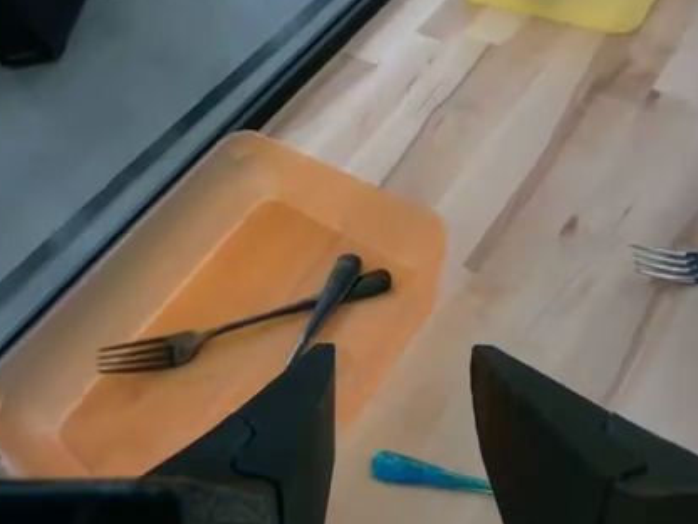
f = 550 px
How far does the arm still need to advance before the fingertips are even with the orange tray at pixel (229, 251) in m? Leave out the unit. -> 0.312
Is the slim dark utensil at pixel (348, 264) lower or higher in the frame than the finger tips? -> higher
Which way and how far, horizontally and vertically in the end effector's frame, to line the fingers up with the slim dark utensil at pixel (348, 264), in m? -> left 0.016 and down 0.073
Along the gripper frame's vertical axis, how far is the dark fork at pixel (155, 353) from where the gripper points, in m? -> down 0.129
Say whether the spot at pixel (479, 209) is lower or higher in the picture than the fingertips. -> higher
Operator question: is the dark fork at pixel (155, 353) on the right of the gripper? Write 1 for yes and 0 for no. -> 0
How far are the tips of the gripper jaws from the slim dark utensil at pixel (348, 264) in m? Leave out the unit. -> 0.284
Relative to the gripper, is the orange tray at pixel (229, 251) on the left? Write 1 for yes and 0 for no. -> 1
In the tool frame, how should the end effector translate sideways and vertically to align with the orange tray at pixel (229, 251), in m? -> left 0.111 and down 0.075
